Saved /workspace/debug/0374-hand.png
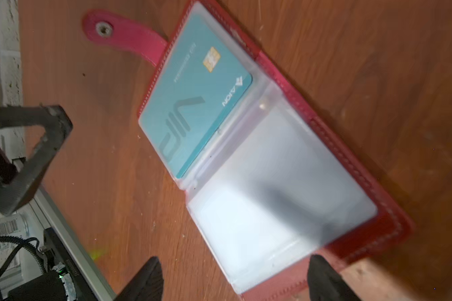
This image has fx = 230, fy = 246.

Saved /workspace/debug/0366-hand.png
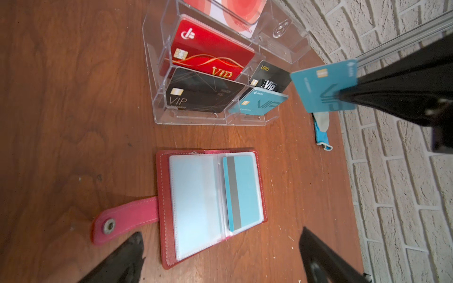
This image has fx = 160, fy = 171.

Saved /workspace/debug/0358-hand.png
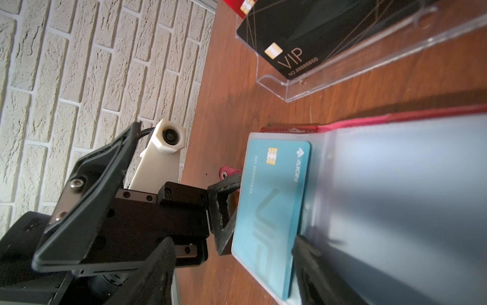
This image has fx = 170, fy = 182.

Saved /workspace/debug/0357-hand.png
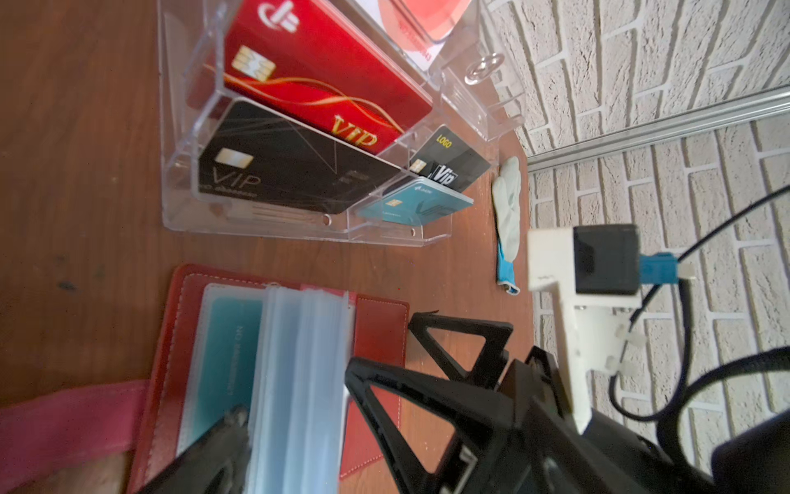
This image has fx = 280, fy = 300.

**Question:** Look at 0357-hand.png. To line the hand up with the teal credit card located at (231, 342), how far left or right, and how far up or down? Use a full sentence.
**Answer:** To point right at the teal credit card located at (231, 342), I need to shift 69 mm left and 1 mm up.

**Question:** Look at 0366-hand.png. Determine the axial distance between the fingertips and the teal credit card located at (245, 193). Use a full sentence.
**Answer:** Along the gripper's pointing direction, the teal credit card located at (245, 193) lies ahead of the fingertips by 105 mm.

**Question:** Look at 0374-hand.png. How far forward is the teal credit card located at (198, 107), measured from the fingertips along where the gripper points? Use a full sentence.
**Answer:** The remaining forward travel before the fingers are even with the teal credit card located at (198, 107) is 69 mm.

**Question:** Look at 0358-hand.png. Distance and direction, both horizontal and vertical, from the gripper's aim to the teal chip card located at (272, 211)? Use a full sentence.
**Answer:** Depth aside, aligning with the teal chip card located at (272, 211) needs a move of 25 mm right and 7 mm up.

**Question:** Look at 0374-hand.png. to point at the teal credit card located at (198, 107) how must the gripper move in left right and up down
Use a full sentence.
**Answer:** Pointing the fingers straight at the teal credit card located at (198, 107) calls for a shift of 21 mm left and 42 mm up.

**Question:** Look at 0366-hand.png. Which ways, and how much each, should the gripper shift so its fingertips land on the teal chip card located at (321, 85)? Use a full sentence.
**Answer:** Reaching the teal chip card located at (321, 85) means the fingers travel 111 mm right, 67 mm up and 121 mm forward.

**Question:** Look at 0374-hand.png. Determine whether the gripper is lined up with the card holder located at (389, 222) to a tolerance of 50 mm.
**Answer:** No.

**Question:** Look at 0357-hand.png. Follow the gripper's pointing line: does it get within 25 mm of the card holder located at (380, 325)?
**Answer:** No.

